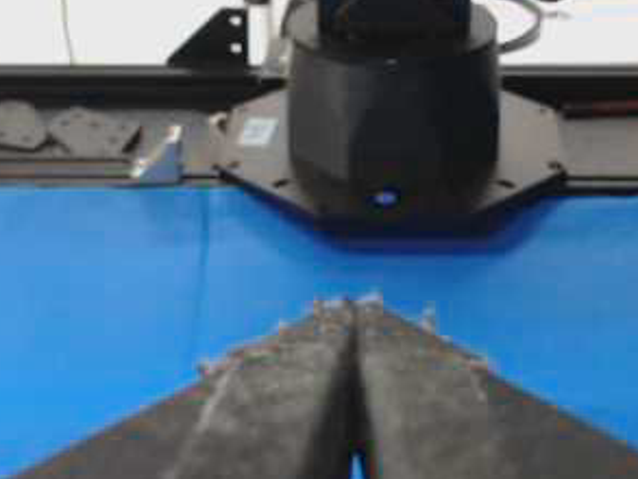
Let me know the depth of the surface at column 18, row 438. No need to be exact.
About 62 centimetres.
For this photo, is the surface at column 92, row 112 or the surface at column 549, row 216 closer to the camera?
The surface at column 549, row 216.
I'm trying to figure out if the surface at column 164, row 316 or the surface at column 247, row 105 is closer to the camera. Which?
The surface at column 164, row 316.
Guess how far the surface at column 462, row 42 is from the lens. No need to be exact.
About 75 centimetres.
